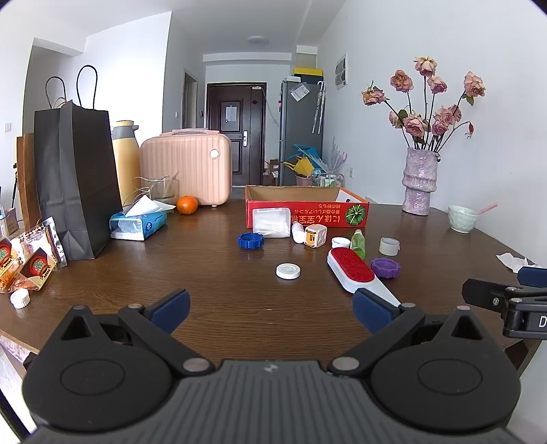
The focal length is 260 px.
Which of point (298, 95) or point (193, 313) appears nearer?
point (193, 313)

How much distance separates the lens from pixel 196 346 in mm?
261

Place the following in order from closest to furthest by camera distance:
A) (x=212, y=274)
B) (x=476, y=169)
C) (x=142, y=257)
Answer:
(x=212, y=274) → (x=142, y=257) → (x=476, y=169)

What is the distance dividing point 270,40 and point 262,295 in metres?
4.31

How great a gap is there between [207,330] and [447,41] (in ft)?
4.37

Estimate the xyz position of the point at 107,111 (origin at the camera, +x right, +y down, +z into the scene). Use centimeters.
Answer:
(-44.2, -31.1, 53.1)

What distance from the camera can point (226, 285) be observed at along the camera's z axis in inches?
15.42

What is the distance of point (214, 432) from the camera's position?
3.6cm

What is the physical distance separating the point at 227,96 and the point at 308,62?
1805mm

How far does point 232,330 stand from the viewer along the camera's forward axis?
29.3 cm

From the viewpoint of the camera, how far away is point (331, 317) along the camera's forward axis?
12.52 inches

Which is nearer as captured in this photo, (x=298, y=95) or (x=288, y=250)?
(x=288, y=250)

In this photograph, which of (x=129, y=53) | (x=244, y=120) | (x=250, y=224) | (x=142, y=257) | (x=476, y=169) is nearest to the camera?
(x=142, y=257)

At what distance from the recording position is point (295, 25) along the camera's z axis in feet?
8.91

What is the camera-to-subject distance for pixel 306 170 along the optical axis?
284.7 centimetres

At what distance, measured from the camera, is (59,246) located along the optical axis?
0.39 metres

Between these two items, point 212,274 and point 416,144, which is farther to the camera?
point 416,144

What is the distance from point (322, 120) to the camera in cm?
310.5

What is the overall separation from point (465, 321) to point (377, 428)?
2.49 inches

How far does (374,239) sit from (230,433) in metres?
0.61

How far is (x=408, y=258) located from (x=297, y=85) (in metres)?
3.10

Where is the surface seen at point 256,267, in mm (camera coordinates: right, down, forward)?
(-27, 70, 450)

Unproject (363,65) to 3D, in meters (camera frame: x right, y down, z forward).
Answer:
(0.742, -1.315, 1.666)
